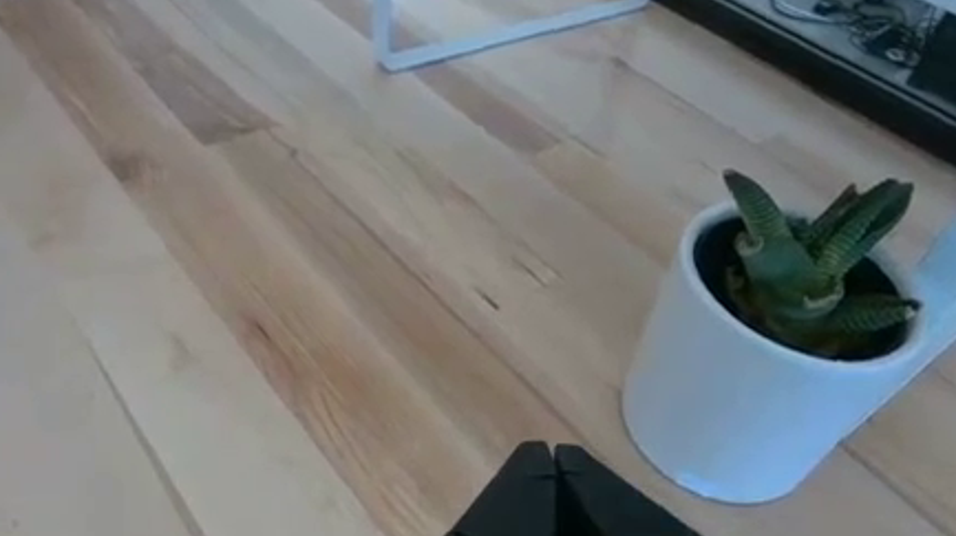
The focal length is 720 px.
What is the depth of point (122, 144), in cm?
33.1
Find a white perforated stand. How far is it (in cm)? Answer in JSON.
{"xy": [398, 60], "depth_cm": 41.0}
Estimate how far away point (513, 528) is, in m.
0.075
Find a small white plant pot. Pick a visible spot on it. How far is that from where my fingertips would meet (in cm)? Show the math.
Where the fingertips would meet: at (555, 472), depth ≈ 10.9 cm
Small white plant pot: at (740, 409), depth ≈ 20.4 cm
Ahead = object depth − fingertip depth = 20.4 − 10.9 = 9.5 cm
Right of the fingertips ≈ 6.2 cm
Down from the fingertips ≈ -0.2 cm
Distance = √(ahead² + right² + down²) = √(9.5² + 6.2² + (-0.2)²) = 11.3 cm
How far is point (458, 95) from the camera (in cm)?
39.8
